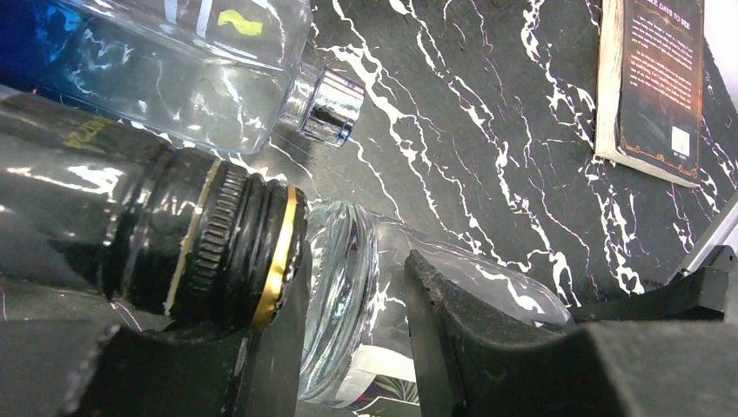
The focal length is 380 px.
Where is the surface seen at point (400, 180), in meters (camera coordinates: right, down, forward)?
(0.026, -0.021, 0.253)

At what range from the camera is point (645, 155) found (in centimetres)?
33.2

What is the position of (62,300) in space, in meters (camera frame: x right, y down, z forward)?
(-0.143, 0.042, 0.177)

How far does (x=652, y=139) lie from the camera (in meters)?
0.340

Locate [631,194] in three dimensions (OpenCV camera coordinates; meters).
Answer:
(0.250, -0.017, 0.346)

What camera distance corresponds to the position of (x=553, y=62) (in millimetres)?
317

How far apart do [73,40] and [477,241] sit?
266mm

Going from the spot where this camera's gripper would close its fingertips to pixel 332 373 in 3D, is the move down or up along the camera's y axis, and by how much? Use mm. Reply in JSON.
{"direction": "down", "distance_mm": 53}

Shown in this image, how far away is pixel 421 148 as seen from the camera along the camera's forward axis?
0.855 feet

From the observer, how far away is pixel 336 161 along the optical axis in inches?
9.30

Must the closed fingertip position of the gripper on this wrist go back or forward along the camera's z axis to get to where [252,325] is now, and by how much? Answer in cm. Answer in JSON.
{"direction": "back", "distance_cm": 7.0}

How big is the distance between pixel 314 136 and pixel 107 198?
0.344 feet

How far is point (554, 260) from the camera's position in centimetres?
30.2

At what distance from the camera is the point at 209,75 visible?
0.681 feet

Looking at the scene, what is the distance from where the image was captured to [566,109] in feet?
1.047

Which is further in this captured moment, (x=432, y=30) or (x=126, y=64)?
(x=432, y=30)

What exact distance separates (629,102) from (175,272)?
1.267 feet

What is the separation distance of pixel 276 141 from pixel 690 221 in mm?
419

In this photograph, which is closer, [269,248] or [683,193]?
[269,248]

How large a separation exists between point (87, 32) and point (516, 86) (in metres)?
0.284

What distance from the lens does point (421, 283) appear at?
0.107 m

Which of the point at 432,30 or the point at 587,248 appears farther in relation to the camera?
the point at 587,248

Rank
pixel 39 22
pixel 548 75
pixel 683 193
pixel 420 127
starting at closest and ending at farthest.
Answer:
pixel 39 22 → pixel 420 127 → pixel 548 75 → pixel 683 193

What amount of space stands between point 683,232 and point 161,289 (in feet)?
1.534

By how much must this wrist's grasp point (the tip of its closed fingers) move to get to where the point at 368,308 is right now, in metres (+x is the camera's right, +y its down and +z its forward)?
(0.005, 0.025, 0.018)

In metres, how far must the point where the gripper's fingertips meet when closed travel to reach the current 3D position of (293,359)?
0.058

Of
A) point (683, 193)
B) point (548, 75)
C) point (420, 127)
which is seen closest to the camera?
point (420, 127)
